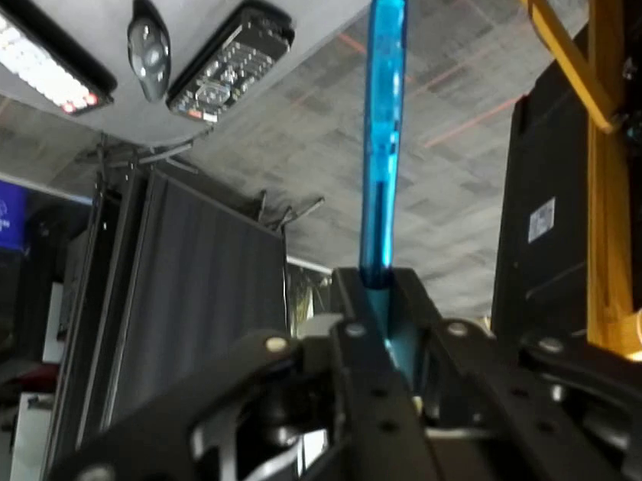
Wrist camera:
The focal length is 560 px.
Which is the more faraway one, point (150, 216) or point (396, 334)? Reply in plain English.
In this photo, of point (150, 216) and point (396, 334), the more distant one is point (150, 216).
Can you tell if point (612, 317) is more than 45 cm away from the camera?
Yes
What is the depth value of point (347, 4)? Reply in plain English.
Point (347, 4) has a depth from the camera of 46.4 cm.
